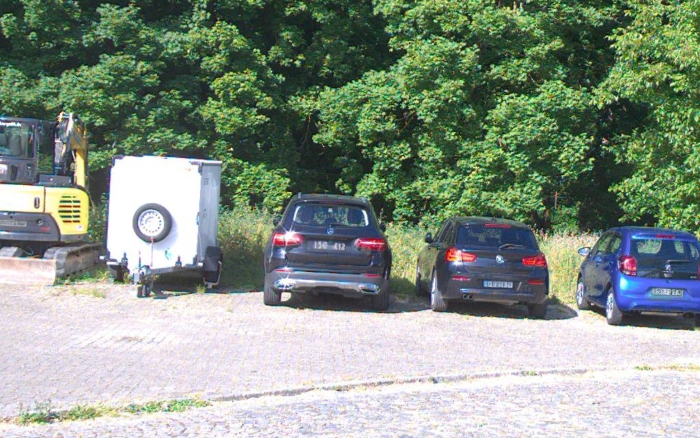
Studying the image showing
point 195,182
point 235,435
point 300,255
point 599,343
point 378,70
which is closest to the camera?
point 235,435

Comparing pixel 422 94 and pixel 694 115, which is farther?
pixel 422 94

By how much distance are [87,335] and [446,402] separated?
5146 millimetres

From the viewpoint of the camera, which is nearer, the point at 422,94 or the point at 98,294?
the point at 98,294

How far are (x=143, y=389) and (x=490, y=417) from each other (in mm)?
2841

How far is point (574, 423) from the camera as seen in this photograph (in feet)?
27.1

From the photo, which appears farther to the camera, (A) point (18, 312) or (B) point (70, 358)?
(A) point (18, 312)

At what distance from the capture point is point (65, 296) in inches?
625

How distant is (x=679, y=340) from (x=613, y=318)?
2227 mm

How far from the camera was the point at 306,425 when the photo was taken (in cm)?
791

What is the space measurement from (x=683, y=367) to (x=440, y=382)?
11.3 ft

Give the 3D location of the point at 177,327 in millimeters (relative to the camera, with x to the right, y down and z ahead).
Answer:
(-2094, 1265, 13709)

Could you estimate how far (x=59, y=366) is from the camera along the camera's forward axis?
1020 centimetres

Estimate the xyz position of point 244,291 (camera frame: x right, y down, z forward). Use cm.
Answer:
(-168, 112, 1800)

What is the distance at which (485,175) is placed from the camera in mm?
29198

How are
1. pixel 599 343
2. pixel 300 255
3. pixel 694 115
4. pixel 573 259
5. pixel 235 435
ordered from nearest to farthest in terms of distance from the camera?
1. pixel 235 435
2. pixel 599 343
3. pixel 300 255
4. pixel 573 259
5. pixel 694 115

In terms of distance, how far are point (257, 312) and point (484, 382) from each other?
547cm

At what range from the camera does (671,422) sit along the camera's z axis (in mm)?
8462

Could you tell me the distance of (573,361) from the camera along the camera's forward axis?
11.9 metres

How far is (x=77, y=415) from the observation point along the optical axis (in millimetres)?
8100

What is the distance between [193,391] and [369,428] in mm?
1833

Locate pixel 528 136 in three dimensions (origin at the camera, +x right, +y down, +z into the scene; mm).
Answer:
(4621, -2044, 28292)

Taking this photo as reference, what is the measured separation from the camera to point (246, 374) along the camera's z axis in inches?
400
